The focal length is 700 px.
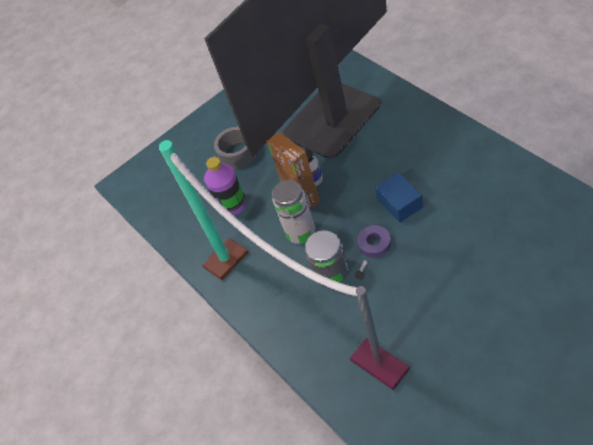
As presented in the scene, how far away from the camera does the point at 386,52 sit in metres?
2.79

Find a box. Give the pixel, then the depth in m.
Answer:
(399, 197), 1.508 m

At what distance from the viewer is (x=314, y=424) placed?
6.443 ft

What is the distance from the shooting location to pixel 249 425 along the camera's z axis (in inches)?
78.79

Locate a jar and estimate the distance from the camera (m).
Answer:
[292, 211], 1.447 m

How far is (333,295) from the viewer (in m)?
1.45

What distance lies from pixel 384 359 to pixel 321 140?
1.964ft

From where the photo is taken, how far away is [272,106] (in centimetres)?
152.3

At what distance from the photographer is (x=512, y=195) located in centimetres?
150.6

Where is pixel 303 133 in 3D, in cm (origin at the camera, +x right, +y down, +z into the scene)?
(1.6, -21.9, 172.7)

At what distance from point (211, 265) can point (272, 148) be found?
29.0cm

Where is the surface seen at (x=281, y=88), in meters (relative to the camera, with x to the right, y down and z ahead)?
(-0.033, -0.290, 1.522)

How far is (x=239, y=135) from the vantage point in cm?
174.2

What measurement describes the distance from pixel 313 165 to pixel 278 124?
119mm

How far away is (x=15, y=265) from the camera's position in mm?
2539

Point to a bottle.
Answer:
[224, 185]

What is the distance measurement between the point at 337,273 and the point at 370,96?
1.769ft
